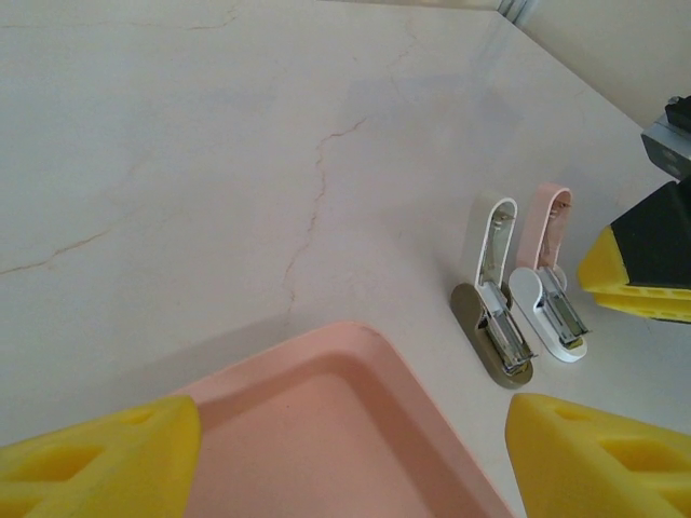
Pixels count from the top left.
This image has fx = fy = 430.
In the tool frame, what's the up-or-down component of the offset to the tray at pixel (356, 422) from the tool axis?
down 8.9 cm

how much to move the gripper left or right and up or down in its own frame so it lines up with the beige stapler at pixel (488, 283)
right 8.2 cm, down 5.1 cm

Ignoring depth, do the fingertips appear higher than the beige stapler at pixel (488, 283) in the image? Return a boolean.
false

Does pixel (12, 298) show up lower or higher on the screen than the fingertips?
higher

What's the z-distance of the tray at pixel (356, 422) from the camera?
20.6 cm

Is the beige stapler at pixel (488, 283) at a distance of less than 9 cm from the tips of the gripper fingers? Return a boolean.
false

